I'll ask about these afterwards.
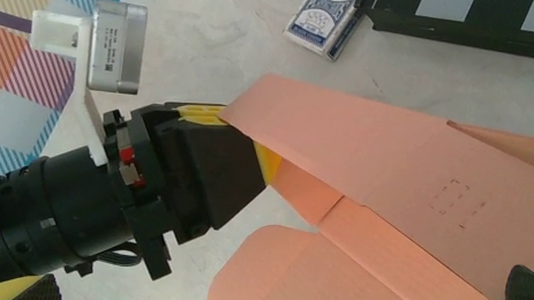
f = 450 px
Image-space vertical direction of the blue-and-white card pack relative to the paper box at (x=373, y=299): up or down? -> up
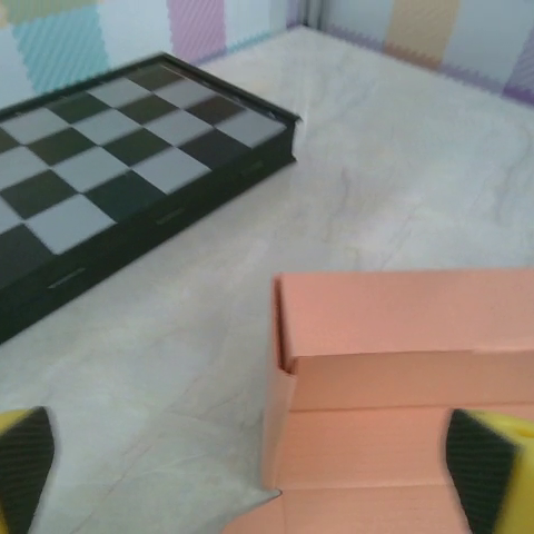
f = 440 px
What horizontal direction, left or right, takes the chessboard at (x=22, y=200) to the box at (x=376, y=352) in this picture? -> right
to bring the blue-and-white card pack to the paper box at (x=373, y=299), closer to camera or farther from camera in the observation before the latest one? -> closer
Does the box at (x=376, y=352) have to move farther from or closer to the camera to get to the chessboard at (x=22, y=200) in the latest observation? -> farther
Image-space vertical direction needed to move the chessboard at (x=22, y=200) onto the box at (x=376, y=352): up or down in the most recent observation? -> down
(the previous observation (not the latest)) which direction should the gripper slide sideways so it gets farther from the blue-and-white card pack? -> left
